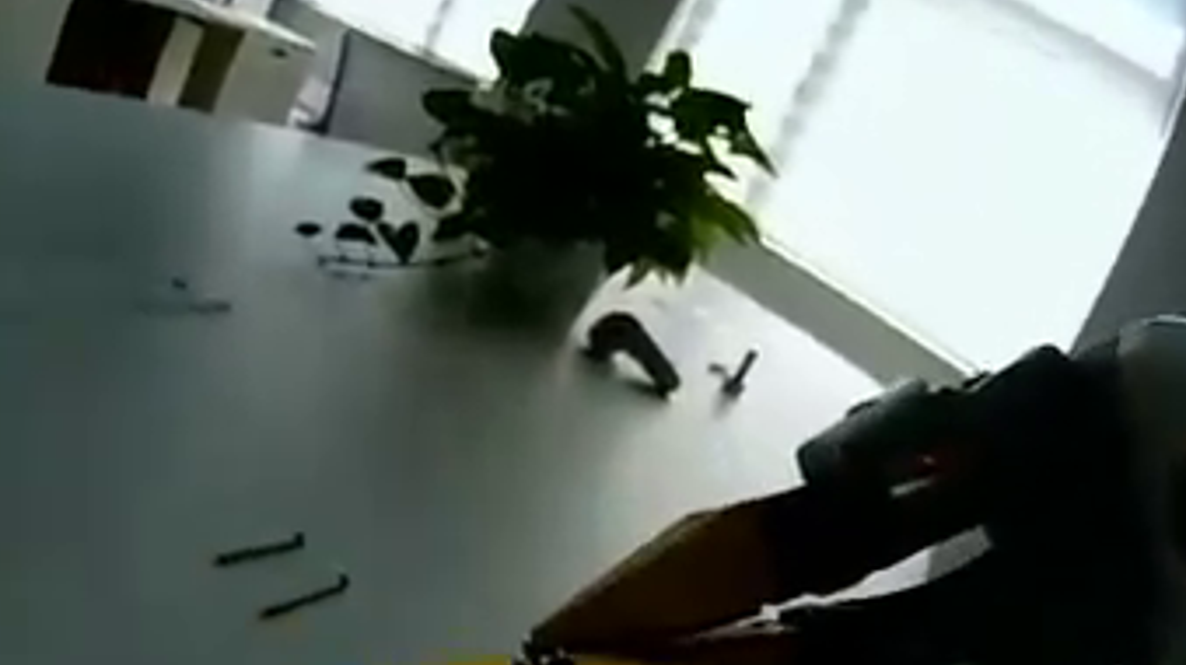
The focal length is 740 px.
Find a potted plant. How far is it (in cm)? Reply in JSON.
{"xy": [582, 159], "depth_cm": 81.4}
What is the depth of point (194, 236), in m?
0.633
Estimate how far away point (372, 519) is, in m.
0.408
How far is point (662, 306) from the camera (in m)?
1.318
